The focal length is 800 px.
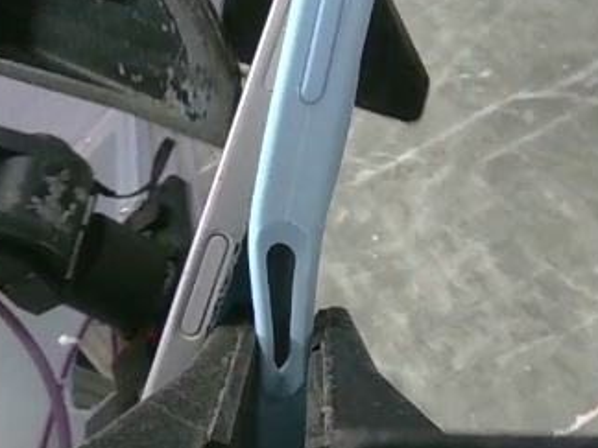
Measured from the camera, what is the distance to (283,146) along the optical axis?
12.0cm

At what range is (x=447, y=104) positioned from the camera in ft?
1.386

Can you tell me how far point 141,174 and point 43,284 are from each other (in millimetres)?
212

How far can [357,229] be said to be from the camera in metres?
0.430

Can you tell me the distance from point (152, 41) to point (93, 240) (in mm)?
336

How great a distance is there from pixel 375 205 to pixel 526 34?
11.7 centimetres

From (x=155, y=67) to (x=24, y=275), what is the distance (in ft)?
1.025

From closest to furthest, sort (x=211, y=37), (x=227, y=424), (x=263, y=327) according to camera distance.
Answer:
(x=227, y=424)
(x=263, y=327)
(x=211, y=37)

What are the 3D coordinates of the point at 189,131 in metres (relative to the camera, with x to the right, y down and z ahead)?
(-0.022, -0.019, 0.163)

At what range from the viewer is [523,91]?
0.387 metres

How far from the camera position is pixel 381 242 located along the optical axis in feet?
1.350

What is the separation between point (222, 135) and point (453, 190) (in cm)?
24.8

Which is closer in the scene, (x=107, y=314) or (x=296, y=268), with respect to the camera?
(x=296, y=268)

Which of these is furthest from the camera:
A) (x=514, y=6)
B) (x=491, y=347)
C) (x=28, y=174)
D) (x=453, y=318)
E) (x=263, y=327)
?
(x=28, y=174)

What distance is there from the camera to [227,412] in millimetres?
94

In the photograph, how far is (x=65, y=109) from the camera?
0.773 m

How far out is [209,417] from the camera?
91mm

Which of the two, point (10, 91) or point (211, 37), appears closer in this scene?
point (211, 37)

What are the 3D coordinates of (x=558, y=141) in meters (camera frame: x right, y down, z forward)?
(0.116, -0.037, 0.355)

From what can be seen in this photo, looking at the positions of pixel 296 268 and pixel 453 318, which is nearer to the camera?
pixel 296 268

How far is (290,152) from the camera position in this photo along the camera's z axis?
12.0cm

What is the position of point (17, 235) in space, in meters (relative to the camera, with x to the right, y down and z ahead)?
(-0.150, 0.006, 0.434)

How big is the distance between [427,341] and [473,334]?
0.025 metres
